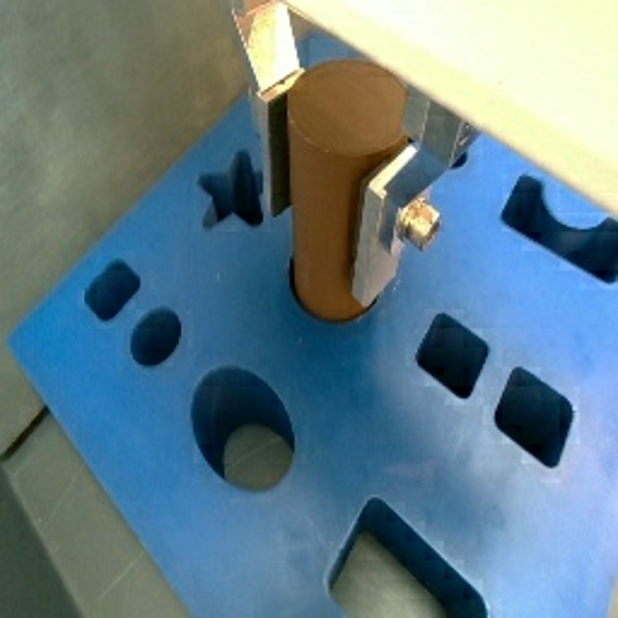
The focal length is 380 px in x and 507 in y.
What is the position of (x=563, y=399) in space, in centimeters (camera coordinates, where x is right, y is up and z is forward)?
(9.8, -2.5, 13.9)

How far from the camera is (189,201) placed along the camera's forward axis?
19.8cm

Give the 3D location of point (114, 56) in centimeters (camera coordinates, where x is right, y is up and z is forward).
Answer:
(-11.0, 11.2, 22.0)

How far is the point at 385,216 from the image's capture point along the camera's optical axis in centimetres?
11.6

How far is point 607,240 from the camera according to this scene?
17.3 cm

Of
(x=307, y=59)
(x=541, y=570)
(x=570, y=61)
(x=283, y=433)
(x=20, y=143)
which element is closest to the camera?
(x=570, y=61)

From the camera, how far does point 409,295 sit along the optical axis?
165mm

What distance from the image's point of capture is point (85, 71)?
212mm

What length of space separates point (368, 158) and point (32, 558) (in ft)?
0.630

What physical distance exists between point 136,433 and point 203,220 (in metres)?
0.085

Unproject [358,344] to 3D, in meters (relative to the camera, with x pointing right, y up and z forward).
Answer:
(0.024, -0.010, 0.158)

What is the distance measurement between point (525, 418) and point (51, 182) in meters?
0.253

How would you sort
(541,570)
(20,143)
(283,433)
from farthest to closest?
(20,143)
(283,433)
(541,570)

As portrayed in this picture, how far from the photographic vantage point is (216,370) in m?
0.156

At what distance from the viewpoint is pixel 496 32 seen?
0.216ft

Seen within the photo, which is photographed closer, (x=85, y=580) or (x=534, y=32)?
(x=534, y=32)

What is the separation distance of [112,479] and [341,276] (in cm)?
10.4

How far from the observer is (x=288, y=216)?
0.190 m

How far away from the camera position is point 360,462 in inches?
5.35

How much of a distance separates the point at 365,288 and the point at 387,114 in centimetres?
4.6

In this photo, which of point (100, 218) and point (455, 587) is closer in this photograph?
point (455, 587)

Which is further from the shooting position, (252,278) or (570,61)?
(252,278)
